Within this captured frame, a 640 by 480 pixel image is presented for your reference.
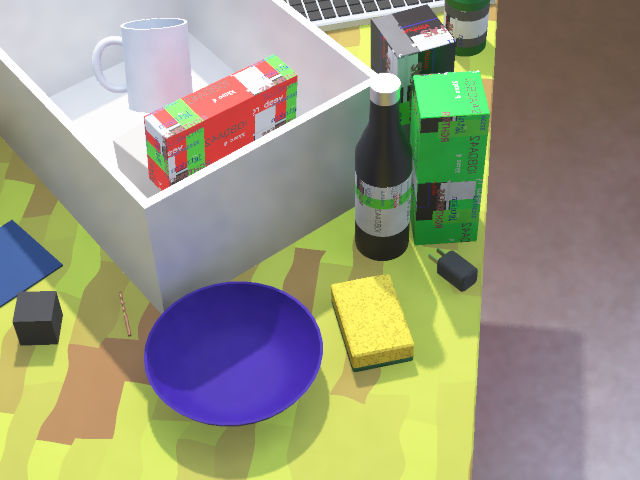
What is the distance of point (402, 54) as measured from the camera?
1.27 metres

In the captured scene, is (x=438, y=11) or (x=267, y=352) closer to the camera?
(x=267, y=352)

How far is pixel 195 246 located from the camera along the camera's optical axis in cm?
125.9

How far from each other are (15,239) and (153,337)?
0.25 m

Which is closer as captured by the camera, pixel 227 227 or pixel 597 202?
pixel 227 227

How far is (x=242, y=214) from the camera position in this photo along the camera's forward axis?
1.28 metres

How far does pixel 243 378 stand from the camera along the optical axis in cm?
124.0

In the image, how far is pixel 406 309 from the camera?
4.268 ft

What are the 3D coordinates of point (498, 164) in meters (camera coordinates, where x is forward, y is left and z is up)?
(2.425, -0.355, 0.150)

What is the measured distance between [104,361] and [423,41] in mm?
471

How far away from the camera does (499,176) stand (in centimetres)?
240.3

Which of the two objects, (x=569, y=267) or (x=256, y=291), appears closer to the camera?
(x=256, y=291)

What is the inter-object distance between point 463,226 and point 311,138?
0.661 feet

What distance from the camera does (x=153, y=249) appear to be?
3.999 feet

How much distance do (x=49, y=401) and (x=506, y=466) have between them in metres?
0.95

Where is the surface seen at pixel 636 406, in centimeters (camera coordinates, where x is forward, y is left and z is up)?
(203.3, -52.7, -27.7)

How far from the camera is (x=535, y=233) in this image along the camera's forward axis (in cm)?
229.9
